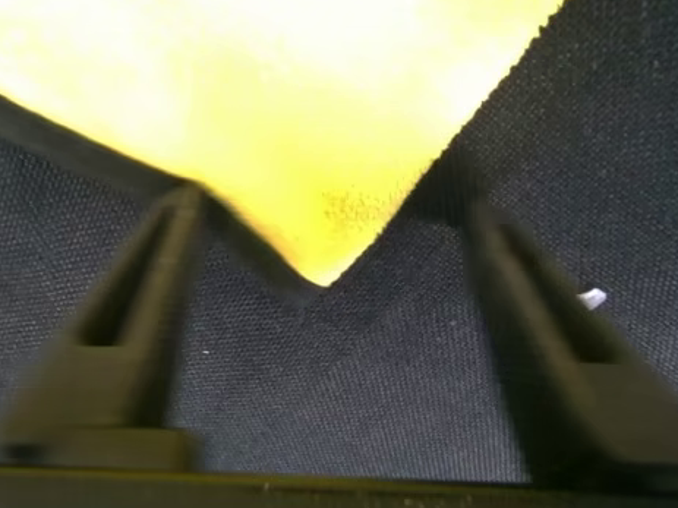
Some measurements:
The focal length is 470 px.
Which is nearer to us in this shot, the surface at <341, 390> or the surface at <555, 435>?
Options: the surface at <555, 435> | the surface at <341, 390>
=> the surface at <555, 435>
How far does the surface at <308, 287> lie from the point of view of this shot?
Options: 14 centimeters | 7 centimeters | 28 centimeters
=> 14 centimeters
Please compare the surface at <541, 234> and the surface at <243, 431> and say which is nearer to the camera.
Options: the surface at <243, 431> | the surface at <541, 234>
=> the surface at <541, 234>
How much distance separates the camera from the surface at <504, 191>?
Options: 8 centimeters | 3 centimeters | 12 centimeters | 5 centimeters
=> 12 centimeters
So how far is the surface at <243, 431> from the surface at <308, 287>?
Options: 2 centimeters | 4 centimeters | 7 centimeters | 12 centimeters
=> 7 centimeters
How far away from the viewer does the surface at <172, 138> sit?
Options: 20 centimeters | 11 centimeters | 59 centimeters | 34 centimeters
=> 11 centimeters
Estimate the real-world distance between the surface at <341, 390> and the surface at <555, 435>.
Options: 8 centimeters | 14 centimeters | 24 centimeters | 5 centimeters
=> 8 centimeters
